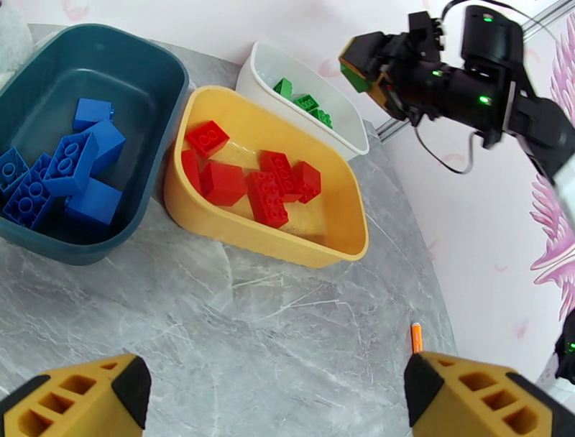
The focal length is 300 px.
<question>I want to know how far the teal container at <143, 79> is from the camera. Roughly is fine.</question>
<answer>approx. 11 in</answer>
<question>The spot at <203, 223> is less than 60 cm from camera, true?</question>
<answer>yes</answer>
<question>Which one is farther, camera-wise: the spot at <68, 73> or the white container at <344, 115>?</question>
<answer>the white container at <344, 115></answer>
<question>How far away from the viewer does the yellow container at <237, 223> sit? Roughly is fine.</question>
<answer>approx. 9 in</answer>
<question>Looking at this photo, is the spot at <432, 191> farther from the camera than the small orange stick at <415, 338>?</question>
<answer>yes</answer>
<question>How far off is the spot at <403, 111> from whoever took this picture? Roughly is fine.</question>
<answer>approx. 12 in</answer>
